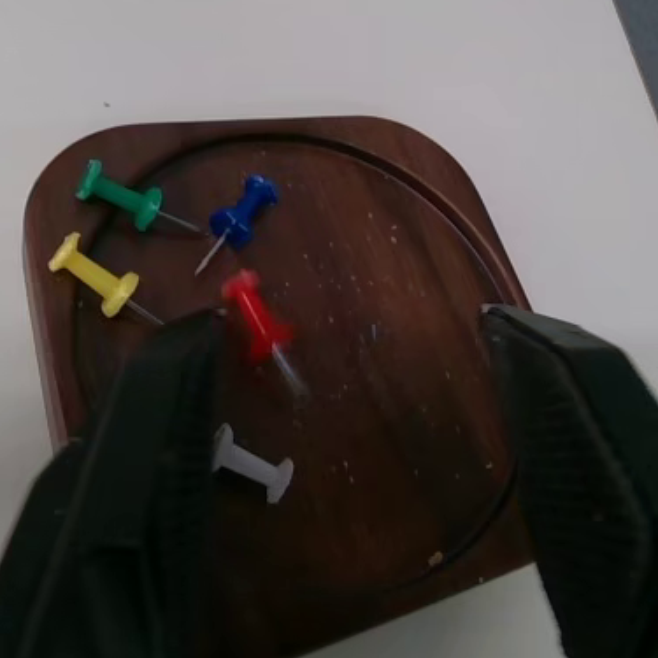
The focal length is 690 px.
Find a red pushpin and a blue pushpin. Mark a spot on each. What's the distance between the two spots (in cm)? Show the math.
Red pushpin: at (271, 337), depth: about 12.9 cm
Blue pushpin: at (232, 223), depth: about 13.5 cm
Difference in the image plane: about 2.3 cm
Depth difference = 13.5 - 12.9 = 0.6 cm
Total distance = sqrt(difference in the image plane^2 + depth difference^2) = sqrt(2.3^2 + 0.6^2) = 2.4 cm
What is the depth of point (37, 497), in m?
0.065
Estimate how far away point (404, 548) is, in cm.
11.8
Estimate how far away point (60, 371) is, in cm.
11.2
